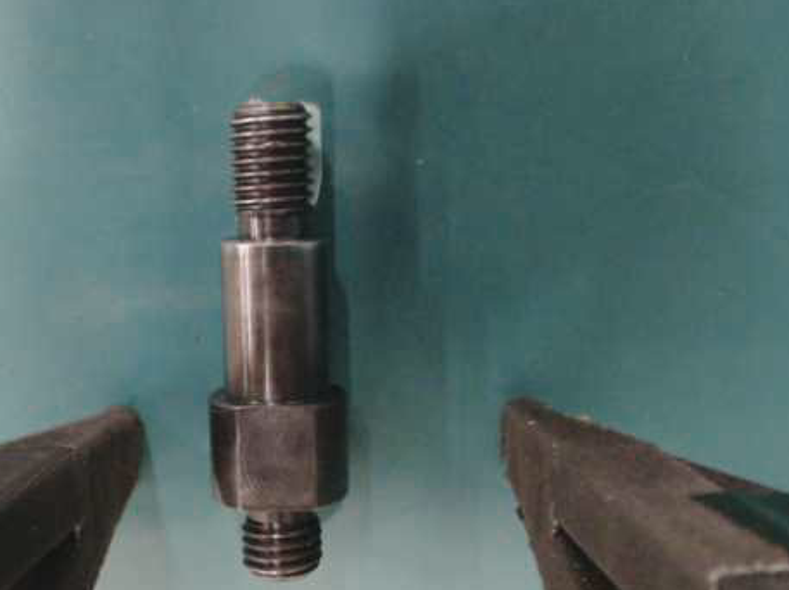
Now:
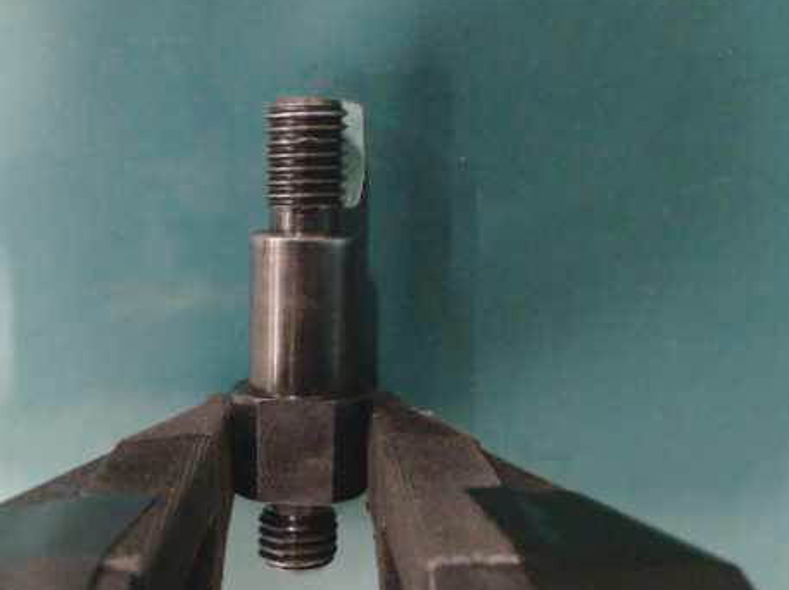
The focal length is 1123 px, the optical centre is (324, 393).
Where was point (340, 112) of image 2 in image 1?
[305, 115]
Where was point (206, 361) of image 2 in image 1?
[174, 363]
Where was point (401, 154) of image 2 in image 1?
[363, 157]
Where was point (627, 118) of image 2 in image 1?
[587, 119]
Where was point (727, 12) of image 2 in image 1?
[684, 14]
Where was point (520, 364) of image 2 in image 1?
[486, 365]
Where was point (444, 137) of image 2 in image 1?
[406, 139]
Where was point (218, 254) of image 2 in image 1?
[184, 257]
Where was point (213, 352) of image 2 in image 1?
[181, 355]
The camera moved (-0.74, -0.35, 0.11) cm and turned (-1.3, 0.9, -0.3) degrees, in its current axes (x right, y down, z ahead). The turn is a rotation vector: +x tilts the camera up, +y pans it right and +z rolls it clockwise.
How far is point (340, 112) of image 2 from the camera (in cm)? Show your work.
In image 1: (305, 115)
Lens distortion: small
With the camera's turn undone = (305, 115) rotated by (1.3, -0.9, 0.3) degrees = (289, 88)
Parallax in x = 289 - 340 = -51 px
Pixels from centre = 289 - 324 = -35 px
Depth = (focal length * move right - pixels from centre * move ahead) / parallax = (1123 * (-0.74) - (-35) * 0.11) / (-51) = (-831.02 - (-3.85)) / (-51) = -827.17 / (-51) = 16.2 cm
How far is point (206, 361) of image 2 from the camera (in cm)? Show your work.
In image 1: (174, 363)
Lens distortion: small
With the camera's turn undone = (174, 363) rotated by (1.3, -0.9, 0.3) degrees = (156, 337)
Parallax in x = 156 - 206 = -50 px
Pixels from centre = 156 - 324 = -168 px
Depth = (focal length * move right - pixels from centre * move ahead) / parallax = (1123 * (-0.74) - (-168) * 0.11) / (-50) = (-831.02 - (-18.48)) / (-50) = -812.54 / (-50) = 16.3 cm
